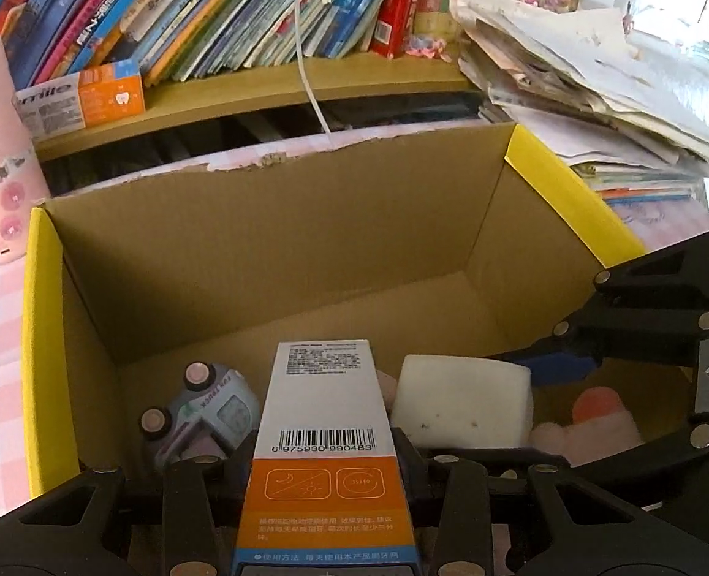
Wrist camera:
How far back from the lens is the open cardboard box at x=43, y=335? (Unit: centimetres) Around 12.2 centimetres.
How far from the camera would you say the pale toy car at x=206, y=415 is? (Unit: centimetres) 18.8 centimetres from the camera.
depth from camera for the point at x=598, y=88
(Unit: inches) 12.5 inches, roughly.
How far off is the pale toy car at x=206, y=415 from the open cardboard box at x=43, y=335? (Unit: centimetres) I get 8.5 centimetres.
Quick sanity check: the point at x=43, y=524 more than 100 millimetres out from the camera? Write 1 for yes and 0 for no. 0
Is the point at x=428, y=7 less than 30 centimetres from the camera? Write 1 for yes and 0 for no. 0
